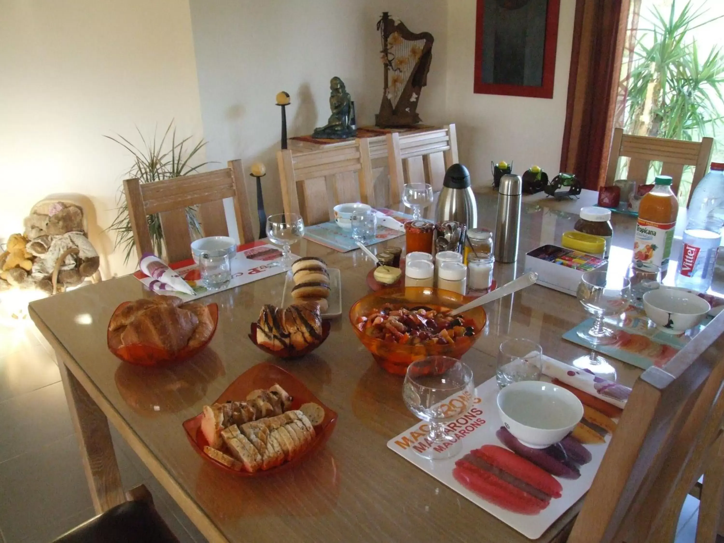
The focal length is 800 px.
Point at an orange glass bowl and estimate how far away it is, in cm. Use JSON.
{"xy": [412, 300], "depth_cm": 155.7}
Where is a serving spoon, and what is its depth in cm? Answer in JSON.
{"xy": [499, 292], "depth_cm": 151.4}
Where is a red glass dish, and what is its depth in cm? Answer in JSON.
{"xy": [240, 394], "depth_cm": 133.1}
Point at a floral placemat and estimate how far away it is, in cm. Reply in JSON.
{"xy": [637, 339], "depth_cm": 151.6}
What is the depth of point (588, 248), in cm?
180.1
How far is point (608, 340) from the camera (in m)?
1.511
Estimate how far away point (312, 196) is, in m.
2.301
